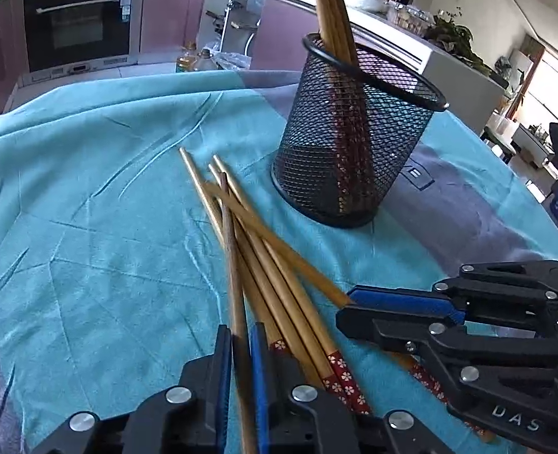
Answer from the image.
Q1. By what amount is point x=120, y=291 deeper than point x=49, y=360?
A1. 0.033 m

Q2. By what amount is point x=100, y=92 deeper than the single darker chopstick at x=236, y=282?
A2. 0.075 m

Q3. By what amount is point x=133, y=5 deeper than point x=377, y=63?
A3. 1.410 m

